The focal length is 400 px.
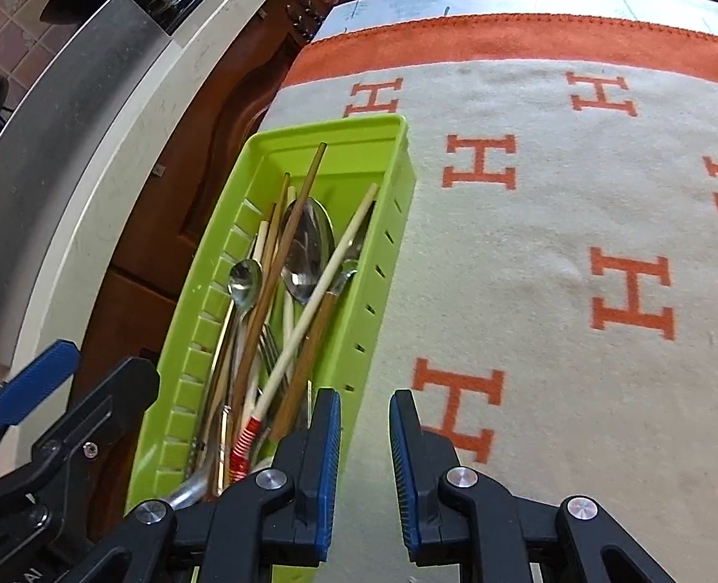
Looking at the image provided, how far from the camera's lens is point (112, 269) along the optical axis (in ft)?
0.913

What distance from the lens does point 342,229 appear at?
9.83 inches

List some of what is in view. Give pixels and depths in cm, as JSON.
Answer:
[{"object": "H-patterned cloth", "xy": [633, 225], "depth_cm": 17.6}]

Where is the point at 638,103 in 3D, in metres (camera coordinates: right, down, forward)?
(0.190, -0.131, 0.197)

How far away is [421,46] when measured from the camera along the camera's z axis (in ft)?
0.978

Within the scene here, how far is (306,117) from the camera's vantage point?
1.037ft

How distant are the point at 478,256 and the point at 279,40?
395 mm

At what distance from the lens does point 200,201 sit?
36.0 centimetres

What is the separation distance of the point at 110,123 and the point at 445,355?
0.342m

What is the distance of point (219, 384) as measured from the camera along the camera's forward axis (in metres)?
0.236

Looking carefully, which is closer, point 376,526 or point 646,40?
point 376,526

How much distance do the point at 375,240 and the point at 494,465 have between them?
121 mm

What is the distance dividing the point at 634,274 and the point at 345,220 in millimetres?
176

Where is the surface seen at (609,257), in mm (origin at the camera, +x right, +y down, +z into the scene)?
(131, -19, 177)

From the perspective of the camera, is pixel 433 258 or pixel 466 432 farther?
pixel 433 258

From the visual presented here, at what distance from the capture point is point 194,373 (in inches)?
9.03

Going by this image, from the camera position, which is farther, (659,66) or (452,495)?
(659,66)

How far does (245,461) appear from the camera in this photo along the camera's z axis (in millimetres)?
196
